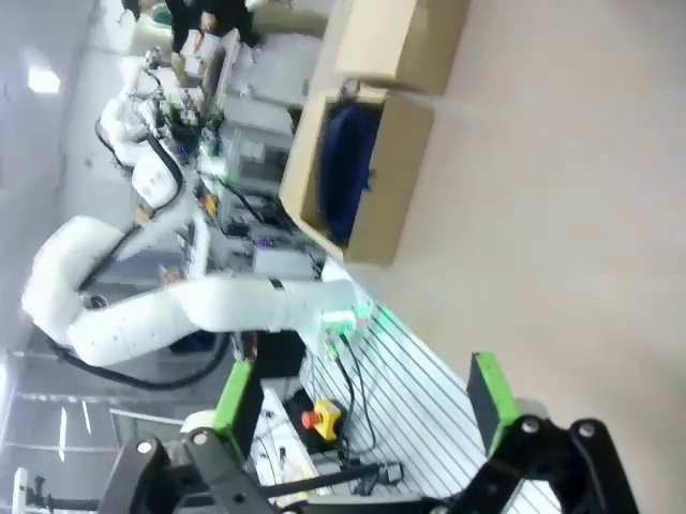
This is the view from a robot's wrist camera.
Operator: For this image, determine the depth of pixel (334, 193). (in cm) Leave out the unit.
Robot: 59.2
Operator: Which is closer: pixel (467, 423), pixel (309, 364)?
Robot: pixel (467, 423)
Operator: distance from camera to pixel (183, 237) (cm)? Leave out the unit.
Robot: 259.7
